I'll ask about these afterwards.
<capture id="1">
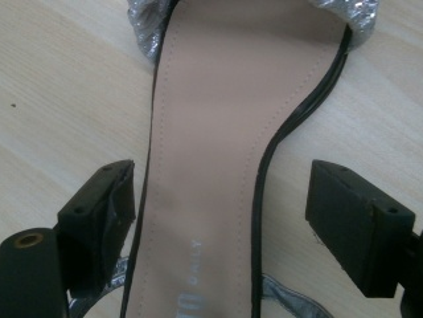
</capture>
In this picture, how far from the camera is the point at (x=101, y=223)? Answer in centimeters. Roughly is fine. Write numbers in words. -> seven centimetres
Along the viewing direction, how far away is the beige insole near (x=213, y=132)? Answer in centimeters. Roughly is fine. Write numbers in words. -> fourteen centimetres
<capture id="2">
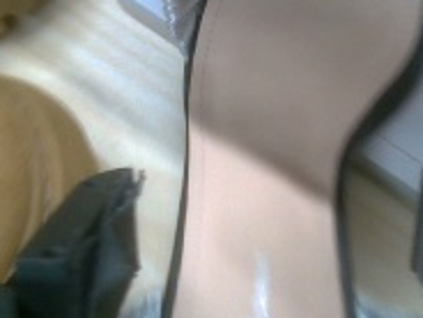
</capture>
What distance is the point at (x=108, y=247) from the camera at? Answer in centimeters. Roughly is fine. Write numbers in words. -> eight centimetres
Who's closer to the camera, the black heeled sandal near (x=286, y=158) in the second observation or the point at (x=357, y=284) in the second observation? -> the black heeled sandal near (x=286, y=158) in the second observation
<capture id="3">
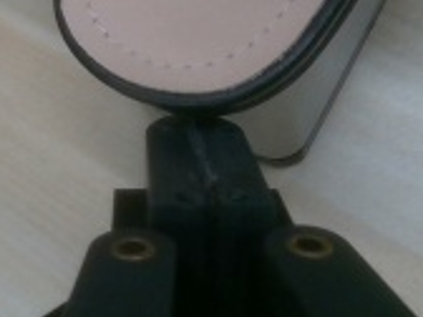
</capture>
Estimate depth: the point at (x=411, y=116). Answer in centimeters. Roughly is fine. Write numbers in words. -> fourteen centimetres
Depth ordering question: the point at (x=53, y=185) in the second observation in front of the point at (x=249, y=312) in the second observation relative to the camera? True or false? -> false
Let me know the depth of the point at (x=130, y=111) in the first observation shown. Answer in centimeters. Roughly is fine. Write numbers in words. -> fifteen centimetres
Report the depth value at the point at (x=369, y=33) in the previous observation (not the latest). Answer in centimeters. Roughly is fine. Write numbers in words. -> fifteen centimetres
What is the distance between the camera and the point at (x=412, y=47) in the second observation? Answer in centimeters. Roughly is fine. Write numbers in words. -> fifteen centimetres
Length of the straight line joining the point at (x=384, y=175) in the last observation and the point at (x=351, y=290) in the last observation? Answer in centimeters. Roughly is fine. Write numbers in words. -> seven centimetres
